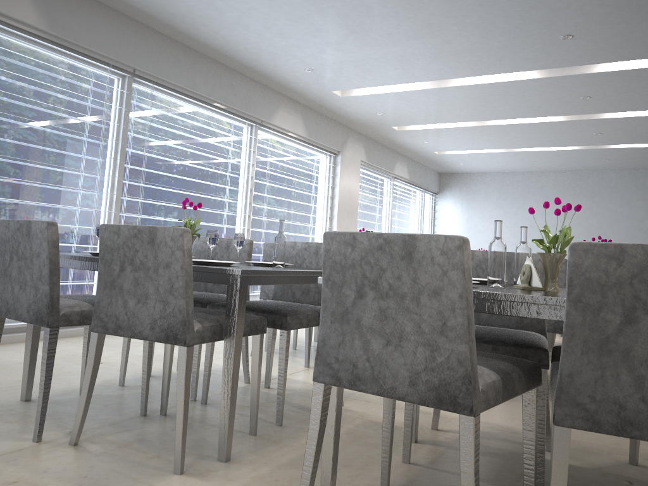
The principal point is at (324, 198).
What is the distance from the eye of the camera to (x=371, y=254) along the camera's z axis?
1.32m

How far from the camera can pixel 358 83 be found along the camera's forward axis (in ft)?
19.2

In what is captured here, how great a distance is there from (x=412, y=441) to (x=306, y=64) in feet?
12.9

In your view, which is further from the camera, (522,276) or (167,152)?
(167,152)

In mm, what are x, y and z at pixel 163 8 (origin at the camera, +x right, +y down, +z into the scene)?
(-1230, -1460, 4289)

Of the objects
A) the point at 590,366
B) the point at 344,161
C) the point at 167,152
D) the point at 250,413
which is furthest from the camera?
the point at 344,161

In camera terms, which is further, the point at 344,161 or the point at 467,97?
the point at 344,161

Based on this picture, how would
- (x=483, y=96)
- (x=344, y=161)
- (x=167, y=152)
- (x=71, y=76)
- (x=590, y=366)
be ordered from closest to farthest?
1. (x=590, y=366)
2. (x=71, y=76)
3. (x=167, y=152)
4. (x=483, y=96)
5. (x=344, y=161)

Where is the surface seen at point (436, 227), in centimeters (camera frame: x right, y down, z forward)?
(227, 57, 1127)

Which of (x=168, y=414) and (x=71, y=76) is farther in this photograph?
(x=71, y=76)

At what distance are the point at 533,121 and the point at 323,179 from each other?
109 inches

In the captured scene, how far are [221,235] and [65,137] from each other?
1.97 metres

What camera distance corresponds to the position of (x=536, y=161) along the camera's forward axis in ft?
30.9

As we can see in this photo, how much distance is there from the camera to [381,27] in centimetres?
439

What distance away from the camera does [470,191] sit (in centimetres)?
1102

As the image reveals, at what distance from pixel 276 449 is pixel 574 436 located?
50.9 inches

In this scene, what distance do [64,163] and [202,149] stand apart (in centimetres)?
151

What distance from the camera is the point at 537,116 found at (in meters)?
6.65

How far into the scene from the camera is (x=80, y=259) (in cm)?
225

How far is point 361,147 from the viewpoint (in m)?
8.19

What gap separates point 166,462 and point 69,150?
3.03 m

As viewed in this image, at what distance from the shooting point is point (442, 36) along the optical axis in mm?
4485

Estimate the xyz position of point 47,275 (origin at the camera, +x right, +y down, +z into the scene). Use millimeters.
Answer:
(-989, 274, 2002)
